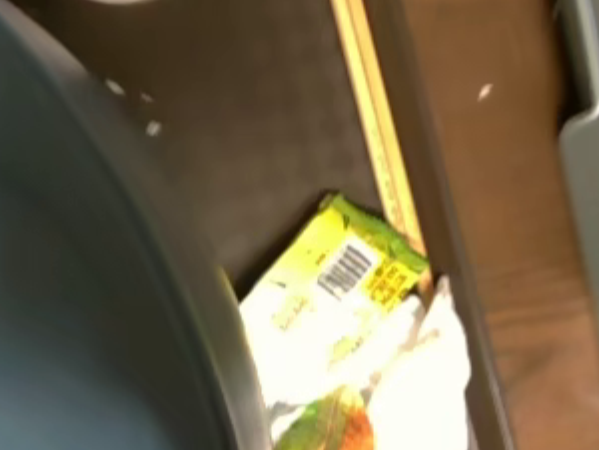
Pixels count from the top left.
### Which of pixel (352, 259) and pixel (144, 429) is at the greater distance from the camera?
pixel (352, 259)

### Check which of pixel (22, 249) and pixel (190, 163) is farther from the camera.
pixel (190, 163)

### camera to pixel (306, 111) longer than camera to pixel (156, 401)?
yep

